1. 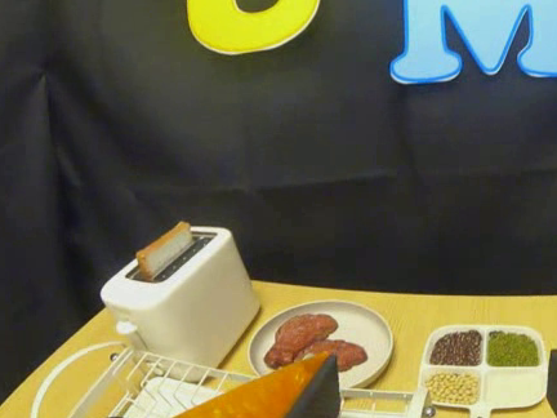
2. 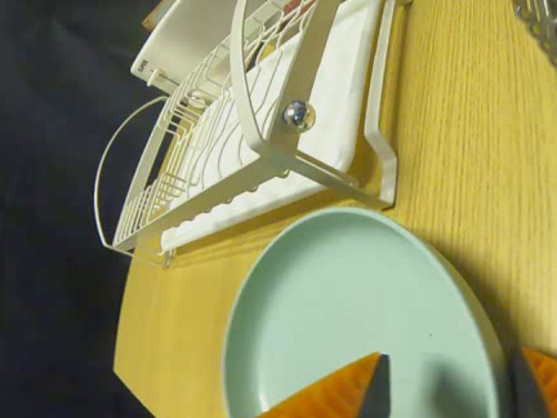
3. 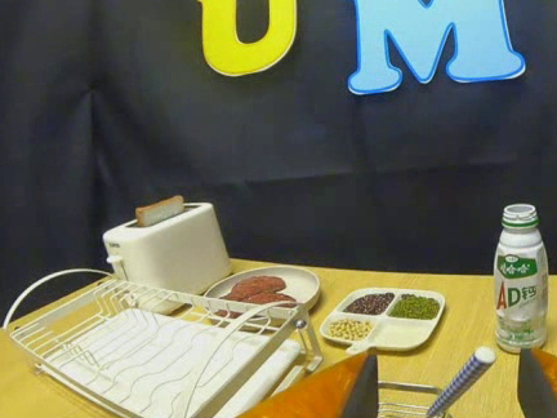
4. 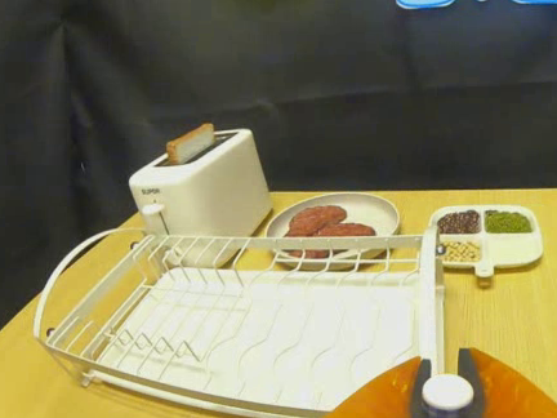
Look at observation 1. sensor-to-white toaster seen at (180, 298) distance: 0.510 metres
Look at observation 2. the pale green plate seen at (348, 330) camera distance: 0.215 metres
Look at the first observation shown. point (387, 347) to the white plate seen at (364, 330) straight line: 0.058 metres
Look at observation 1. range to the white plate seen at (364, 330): 0.564 metres
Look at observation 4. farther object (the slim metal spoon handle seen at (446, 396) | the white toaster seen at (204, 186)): The white toaster
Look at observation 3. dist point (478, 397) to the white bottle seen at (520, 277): 0.154 metres
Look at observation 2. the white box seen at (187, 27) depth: 0.525 metres
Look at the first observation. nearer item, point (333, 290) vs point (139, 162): Point (333, 290)
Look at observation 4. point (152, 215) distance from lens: 0.562 metres
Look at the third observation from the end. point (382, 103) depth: 0.265 metres
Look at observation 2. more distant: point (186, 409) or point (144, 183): Point (144, 183)
